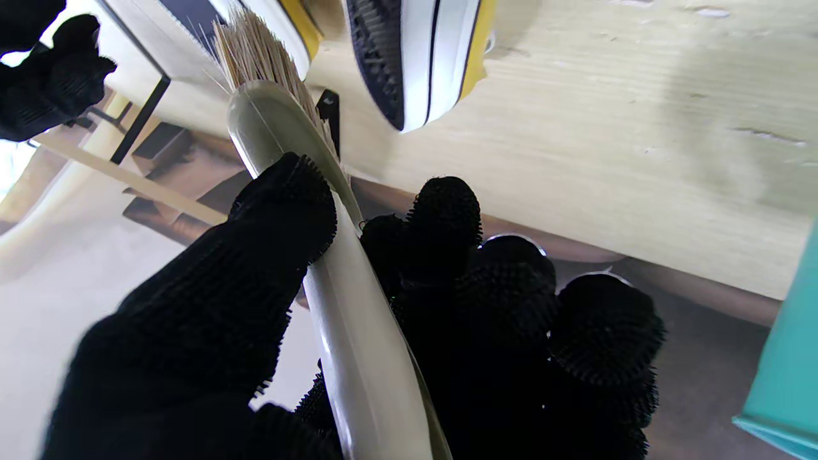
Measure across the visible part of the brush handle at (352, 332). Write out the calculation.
Actual size ≈ 2.0 cm
Endpoints: (318, 341), (395, 322)
Size in the image = √((395 − 318)² + (341 − 322)²) = 79 px
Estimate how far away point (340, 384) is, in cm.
8.0
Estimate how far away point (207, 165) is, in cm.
68.7
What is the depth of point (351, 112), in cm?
36.5
